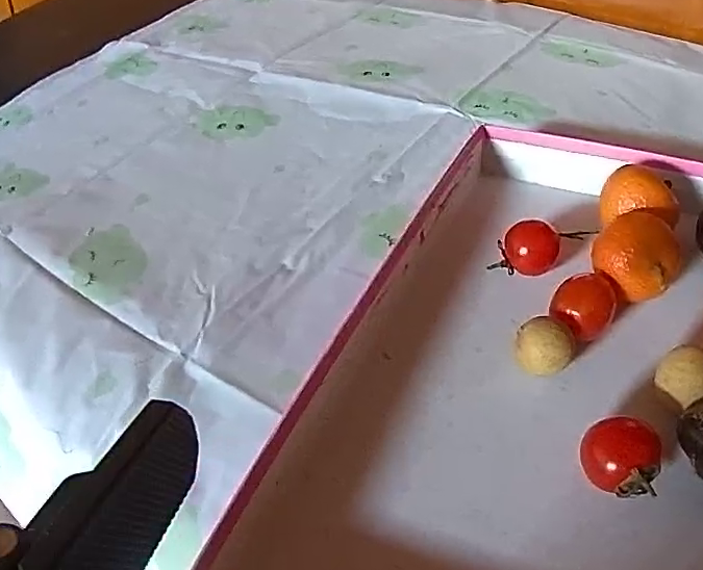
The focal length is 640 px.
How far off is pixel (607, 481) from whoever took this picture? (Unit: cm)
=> Roughly 19.1cm from the viewpoint.
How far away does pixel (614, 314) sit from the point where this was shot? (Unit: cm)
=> Looks like 26.2cm.
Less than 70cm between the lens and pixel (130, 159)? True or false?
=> True.
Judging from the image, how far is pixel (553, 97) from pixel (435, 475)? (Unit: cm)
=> That's roughly 30.1cm.
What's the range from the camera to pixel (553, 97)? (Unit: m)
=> Somewhere near 0.415m.
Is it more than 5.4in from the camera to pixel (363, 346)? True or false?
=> True.
